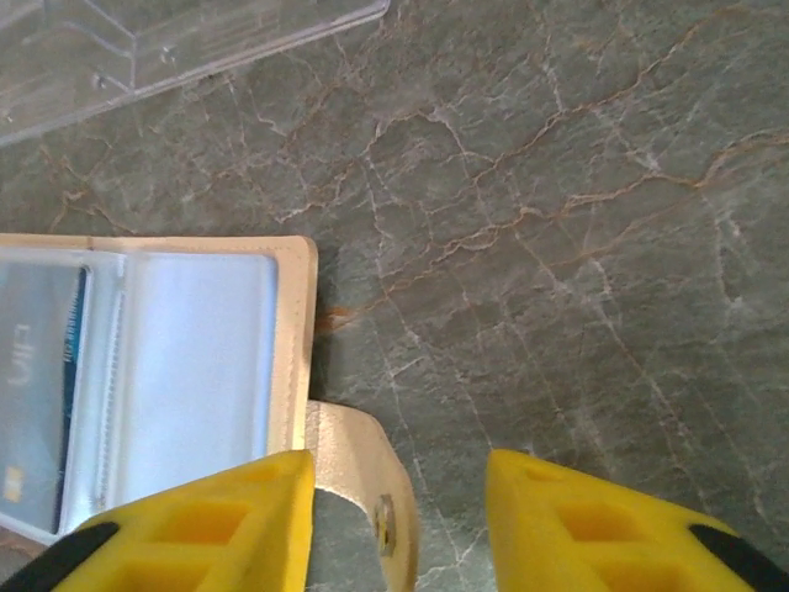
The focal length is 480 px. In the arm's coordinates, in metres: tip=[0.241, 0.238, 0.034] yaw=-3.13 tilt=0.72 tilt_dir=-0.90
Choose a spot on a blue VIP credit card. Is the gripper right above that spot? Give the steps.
Blue VIP credit card: at (42, 296)
Where the gripper would land: (440, 453)
Gap right in the image: about -0.138 m
Gap up in the image: about 0.041 m
Image right, in the arm's axes = (cos(yaw), sin(yaw)) = (cos(-3.13), sin(-3.13)) = (-1.000, -0.012)
Image up, in the arm's axes = (-sin(yaw), cos(yaw)) = (0.012, -1.000)
Move = gap right * image right + gap up * image up = -0.138 * (-1.000, -0.012) + 0.041 * (0.012, -1.000) = (0.138, -0.039) m
Goal = tip + move = (0.241, 0.238) + (0.138, -0.039) = (0.379, 0.199) m
Length of the move = sqrt(0.138^2 + (-0.039)^2) = 0.143 m
Lined up (within 0.02 m)? 0.143 >= 0.02, so no
